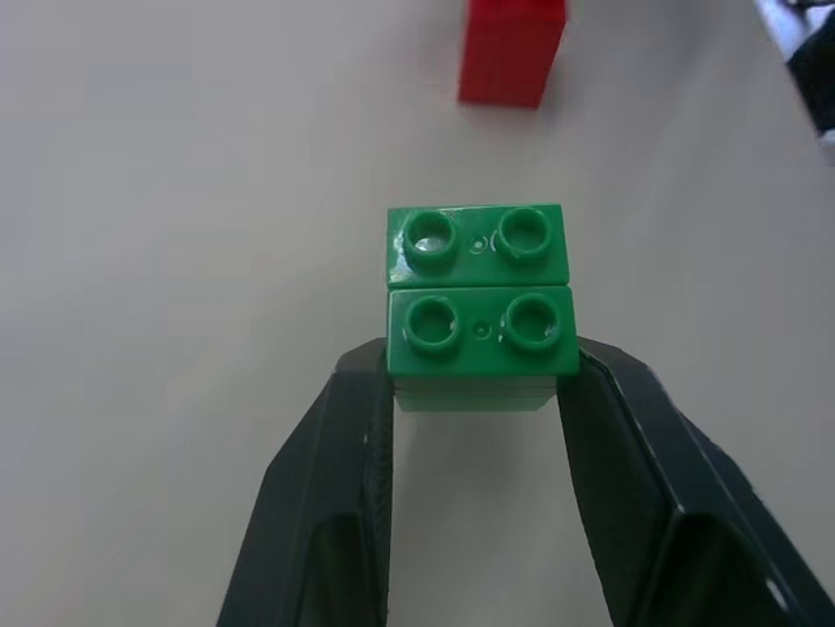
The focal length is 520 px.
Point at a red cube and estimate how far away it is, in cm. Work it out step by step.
Position in the image: (512, 42)
Edge pixels: (465, 46), (553, 54)
Size in the image = √((553 − 465)² + (54 − 46)²) = 88 px
Physical size ≈ 2.9 cm
Distance = focal length × physical size / size in the image = 520 × 2.9 / 88 = 17.1 cm
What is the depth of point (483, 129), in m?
0.184
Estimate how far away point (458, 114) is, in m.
0.186
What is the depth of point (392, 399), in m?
0.089
